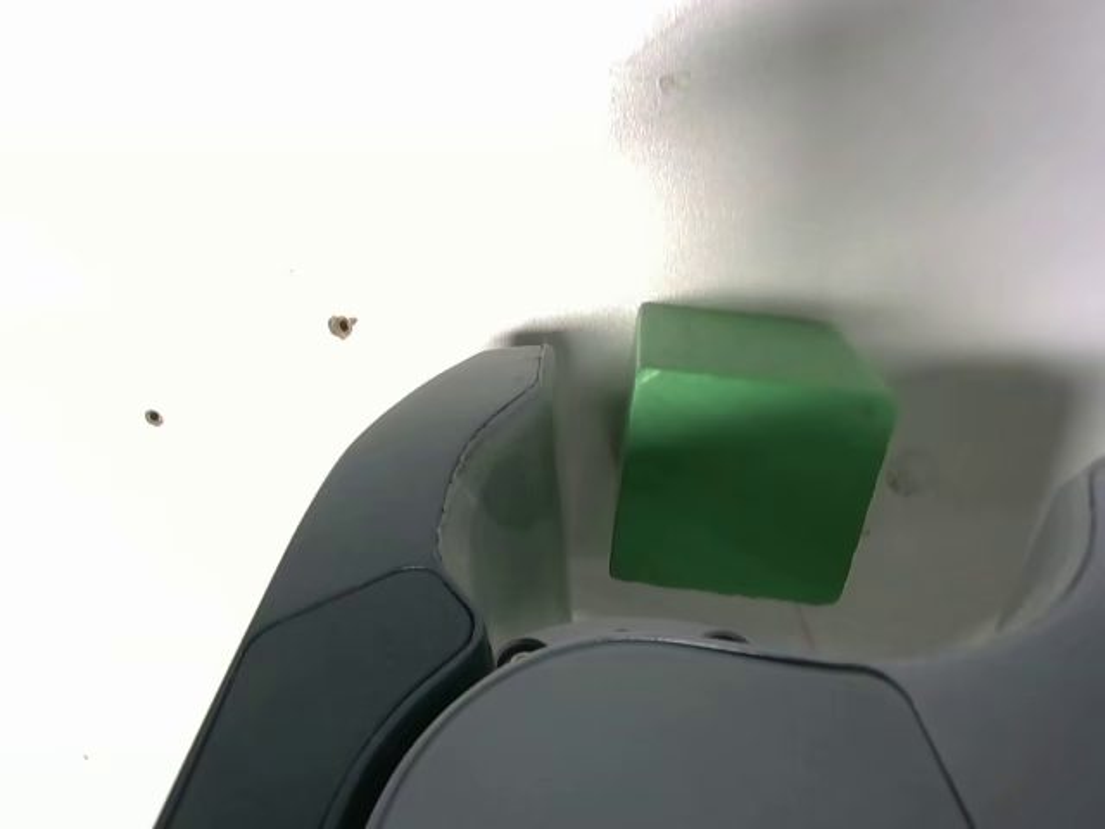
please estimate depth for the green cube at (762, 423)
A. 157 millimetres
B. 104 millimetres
B.
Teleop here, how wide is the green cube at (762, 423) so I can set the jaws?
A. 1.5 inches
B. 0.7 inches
A.
